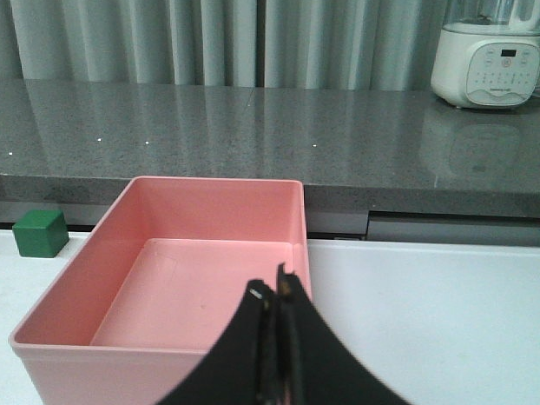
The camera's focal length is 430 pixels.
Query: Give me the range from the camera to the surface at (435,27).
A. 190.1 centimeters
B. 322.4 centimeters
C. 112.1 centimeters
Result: C
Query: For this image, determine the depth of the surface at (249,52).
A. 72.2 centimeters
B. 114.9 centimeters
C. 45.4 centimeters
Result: B
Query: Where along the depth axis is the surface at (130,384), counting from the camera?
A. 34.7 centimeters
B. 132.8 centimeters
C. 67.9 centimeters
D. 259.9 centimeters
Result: A
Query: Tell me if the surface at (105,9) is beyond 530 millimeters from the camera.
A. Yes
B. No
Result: A
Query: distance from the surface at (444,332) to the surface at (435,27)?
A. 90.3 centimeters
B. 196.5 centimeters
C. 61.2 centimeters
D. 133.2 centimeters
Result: A
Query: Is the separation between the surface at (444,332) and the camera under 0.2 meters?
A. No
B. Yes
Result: A
